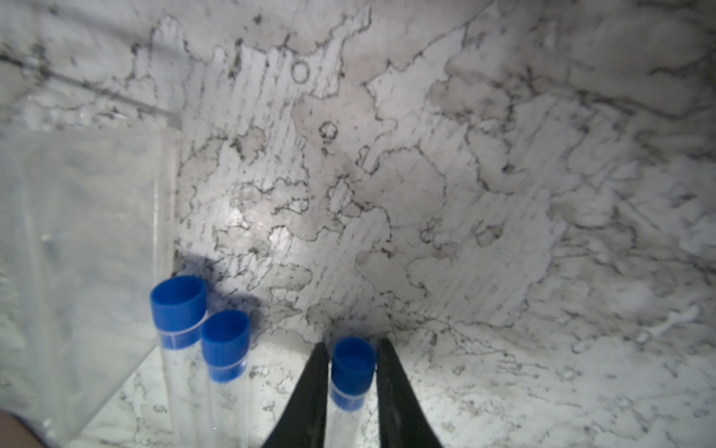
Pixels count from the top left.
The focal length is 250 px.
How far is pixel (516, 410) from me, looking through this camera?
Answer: 0.102 metres or so.
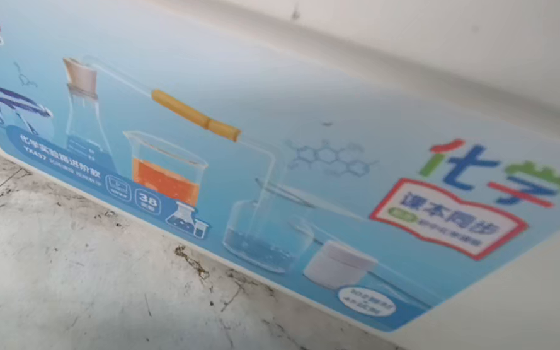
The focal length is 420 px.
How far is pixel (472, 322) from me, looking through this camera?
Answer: 0.161 metres or so.
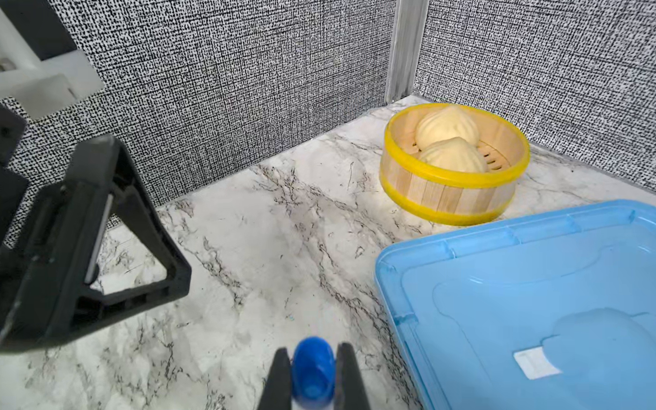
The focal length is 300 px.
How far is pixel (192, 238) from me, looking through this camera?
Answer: 0.340 metres or so.
